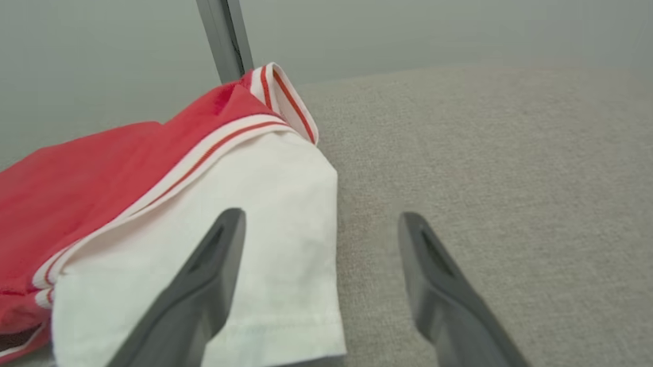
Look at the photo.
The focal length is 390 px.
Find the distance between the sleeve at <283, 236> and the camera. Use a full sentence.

The depth of the sleeve at <283, 236> is 15.5 cm.

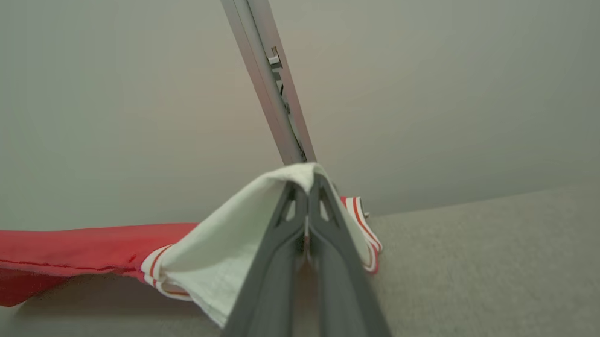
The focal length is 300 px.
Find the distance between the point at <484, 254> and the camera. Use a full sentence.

The depth of the point at <484, 254> is 22.3 cm.

